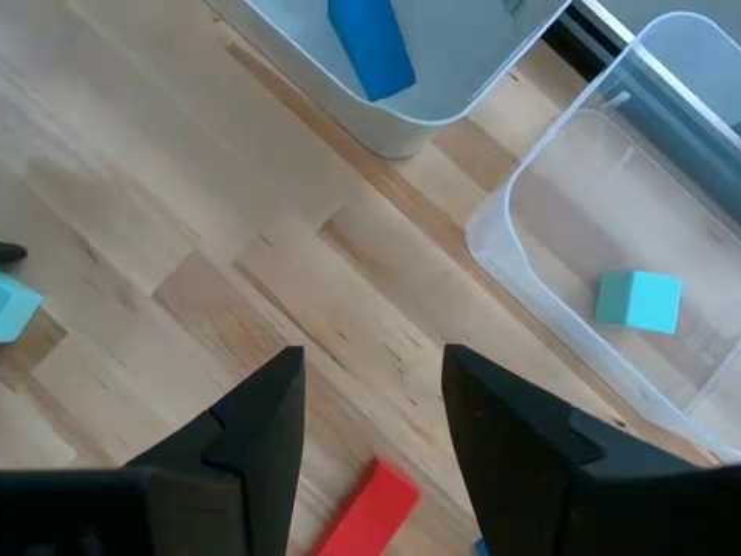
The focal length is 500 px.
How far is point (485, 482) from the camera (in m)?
0.083
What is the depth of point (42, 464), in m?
0.271
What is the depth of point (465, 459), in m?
0.092
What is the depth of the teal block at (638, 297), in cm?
27.2
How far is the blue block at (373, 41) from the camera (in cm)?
29.3
